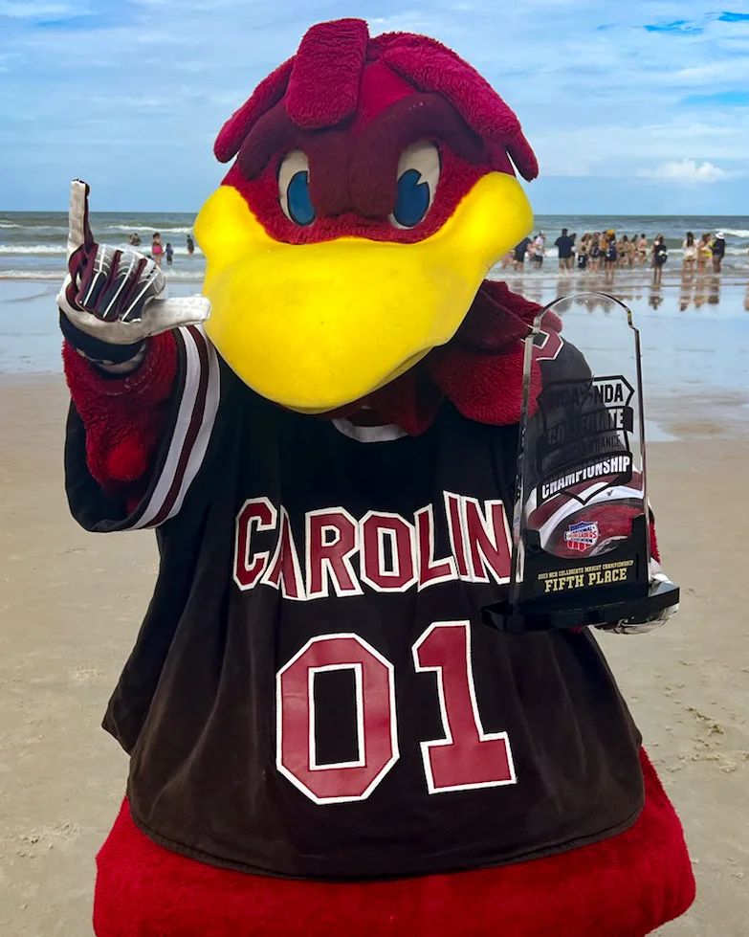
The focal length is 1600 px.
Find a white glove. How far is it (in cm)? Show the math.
Position in the image: (117, 286)
Edges: (69, 240), (166, 330)
Span in pixels = √((166 − 69)² + (330 − 240)²) = 132 px
Real span ≈ 14.3 cm
Depth = focal length × real span / span in pixels = 1600 × 14.3 / 132 = 173.3 cm
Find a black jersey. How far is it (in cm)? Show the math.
Position in the image: (348, 652)
Edges: (71, 412), (563, 848)
Span in pixels = √((563 − 71)² + (848 − 412)²) = 657 px
Real span ≈ 77.0 cm
Depth = focal length × real span / span in pixels = 1600 × 77.0 / 657 = 187.5 cm
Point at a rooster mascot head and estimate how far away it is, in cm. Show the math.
Position in the image: (356, 214)
Edges: (270, 398), (439, 45)
Span in pixels = √((439 − 270)² + (398 − 45)²) = 391 px
Real span ≈ 46.0 cm
Depth = focal length × real span / span in pixels = 1600 × 46.0 / 391 = 188.2 cm
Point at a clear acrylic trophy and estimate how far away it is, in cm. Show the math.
Position in the image: (582, 476)
Edges: (579, 625), (584, 295)
Span in pixels = √((584 − 579)² + (625 − 295)²) = 330 px
Real span ≈ 37.8 cm
Depth = focal length × real span / span in pixels = 1600 × 37.8 / 330 = 183.3 cm
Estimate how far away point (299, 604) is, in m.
1.875
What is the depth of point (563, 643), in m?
1.968
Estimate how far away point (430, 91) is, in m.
1.910
